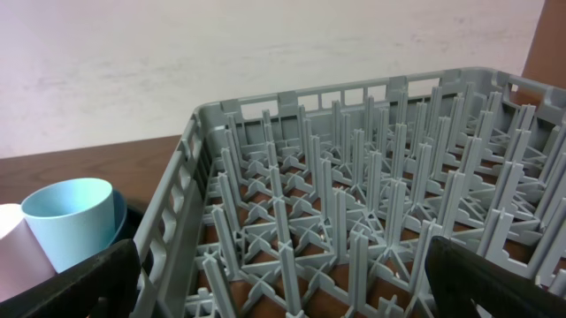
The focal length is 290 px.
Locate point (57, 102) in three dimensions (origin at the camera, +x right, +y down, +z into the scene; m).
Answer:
(-0.446, -0.111, 0.567)

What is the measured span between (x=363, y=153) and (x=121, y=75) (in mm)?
476

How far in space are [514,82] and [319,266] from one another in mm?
403

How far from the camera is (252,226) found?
0.326 m

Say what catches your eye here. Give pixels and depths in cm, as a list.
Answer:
- light blue cup [72, 220]: 25.9 cm
- large grey plastic dishwasher rack [355, 220]: 32.6 cm

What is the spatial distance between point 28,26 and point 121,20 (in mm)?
160

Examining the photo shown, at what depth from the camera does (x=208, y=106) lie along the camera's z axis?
452 millimetres

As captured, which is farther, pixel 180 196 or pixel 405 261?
pixel 180 196

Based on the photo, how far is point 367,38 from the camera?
54.9 centimetres

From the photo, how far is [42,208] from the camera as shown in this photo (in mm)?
287

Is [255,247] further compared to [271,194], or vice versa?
[271,194]

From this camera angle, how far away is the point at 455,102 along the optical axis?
447 mm

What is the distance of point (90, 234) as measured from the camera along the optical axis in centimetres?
27.4

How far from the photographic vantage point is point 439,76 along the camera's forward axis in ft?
1.534

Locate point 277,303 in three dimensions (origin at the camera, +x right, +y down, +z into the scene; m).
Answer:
(-0.003, 0.130, 0.254)

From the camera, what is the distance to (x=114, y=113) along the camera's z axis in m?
0.586

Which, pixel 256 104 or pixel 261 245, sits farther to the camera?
pixel 256 104

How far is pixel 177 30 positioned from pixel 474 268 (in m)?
0.568
